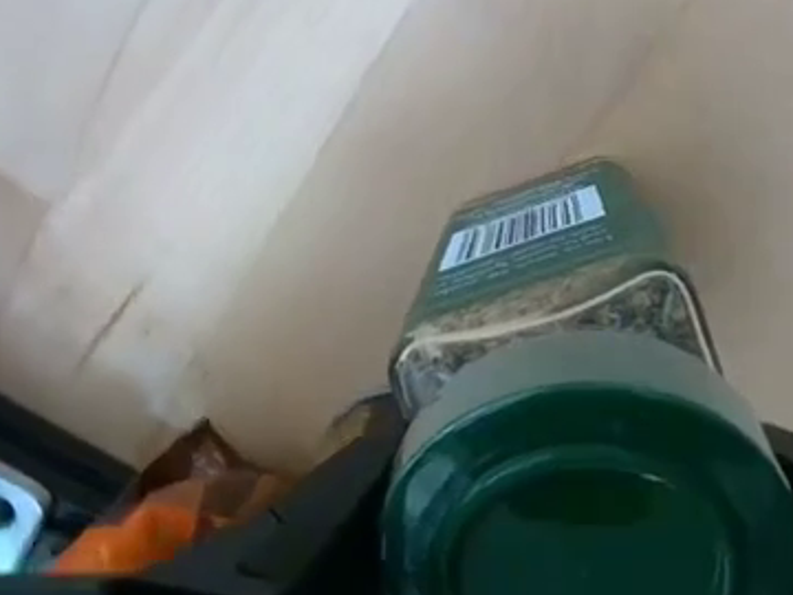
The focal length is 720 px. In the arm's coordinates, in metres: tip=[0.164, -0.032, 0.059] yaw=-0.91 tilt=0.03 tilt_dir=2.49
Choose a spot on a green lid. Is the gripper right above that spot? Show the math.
Green lid: at (593, 552)
Spot straight below the gripper: (563, 453)
Error right in the picture ~ 0.002 m
Error up in the picture ~ 0.009 m, after correcting for the viewing angle (in raw pixels, the point is below the landing spot)
Picture right, in the arm's axes = (cos(yaw), sin(yaw)) = (cos(-0.91), sin(-0.91)) = (0.614, -0.790)
Picture up, in the arm's axes = (-sin(yaw), cos(yaw)) = (0.790, 0.614)
Move = error right * picture right + error up * picture up = 0.002 * (0.614, -0.790) + 0.009 * (0.790, 0.614) = (0.008, 0.004) m
Target = tip + move = (0.164, -0.032) + (0.008, 0.004) = (0.172, -0.028) m
Distance to move = sqrt(0.008**2 + 0.004**2) = 0.009 m
Lined up (within 0.02 m)? 0.009 < 0.02, so yes
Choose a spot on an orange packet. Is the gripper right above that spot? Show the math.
Orange packet: at (148, 521)
Spot straight below the gripper: (563, 453)
Error right in the picture ~ -0.089 m
Error up in the picture ~ -0.038 m
Picture right, in the arm's axes = (cos(yaw), sin(yaw)) = (cos(-0.91), sin(-0.91)) = (0.614, -0.790)
Picture up, in the arm's axes = (-sin(yaw), cos(yaw)) = (0.790, 0.614)
Move = error right * picture right + error up * picture up = -0.089 * (0.614, -0.790) + (-0.038) * (0.790, 0.614) = (-0.085, 0.047) m
Target = tip + move = (0.164, -0.032) + (-0.085, 0.047) = (0.079, 0.015) m
Distance to move = sqrt((-0.085)**2 + 0.047**2) = 0.097 m
Lined up (within 0.02 m)? 0.097 >= 0.02, so no
